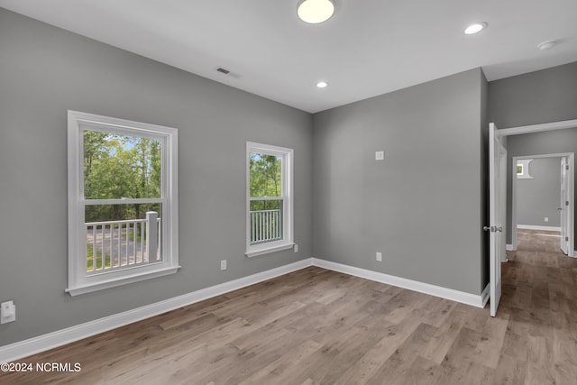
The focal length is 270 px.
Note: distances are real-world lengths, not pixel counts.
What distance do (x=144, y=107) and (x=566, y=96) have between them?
14.7ft

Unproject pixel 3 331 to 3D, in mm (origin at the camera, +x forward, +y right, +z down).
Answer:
(1983, -2124, 1033)

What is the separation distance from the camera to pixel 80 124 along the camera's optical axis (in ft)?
7.82

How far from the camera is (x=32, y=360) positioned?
2035mm

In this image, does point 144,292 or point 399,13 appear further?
point 144,292

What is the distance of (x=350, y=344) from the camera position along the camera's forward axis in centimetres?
226

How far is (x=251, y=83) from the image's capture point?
3.41 m

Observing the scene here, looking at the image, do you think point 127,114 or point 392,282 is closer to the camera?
point 127,114

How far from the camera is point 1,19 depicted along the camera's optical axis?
78.6 inches

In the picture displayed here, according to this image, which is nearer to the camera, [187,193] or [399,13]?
[399,13]

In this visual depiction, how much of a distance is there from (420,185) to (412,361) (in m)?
2.11

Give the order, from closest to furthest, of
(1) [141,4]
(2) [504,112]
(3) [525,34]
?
(1) [141,4] → (3) [525,34] → (2) [504,112]

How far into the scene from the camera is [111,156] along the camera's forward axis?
2598 mm

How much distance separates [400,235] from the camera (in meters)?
3.61

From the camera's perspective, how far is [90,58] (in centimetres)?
239

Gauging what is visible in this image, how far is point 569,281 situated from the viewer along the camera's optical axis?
3.74m

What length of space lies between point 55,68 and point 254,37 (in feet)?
5.54

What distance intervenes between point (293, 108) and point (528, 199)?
8.67m

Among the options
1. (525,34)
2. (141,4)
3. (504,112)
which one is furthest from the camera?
(504,112)

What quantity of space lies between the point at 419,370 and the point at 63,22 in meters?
3.87

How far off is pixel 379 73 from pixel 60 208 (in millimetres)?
3453

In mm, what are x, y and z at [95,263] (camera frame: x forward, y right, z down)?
(2500, -1814, 668)

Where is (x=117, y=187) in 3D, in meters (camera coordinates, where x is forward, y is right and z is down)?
(2.63, -1.69, -0.04)
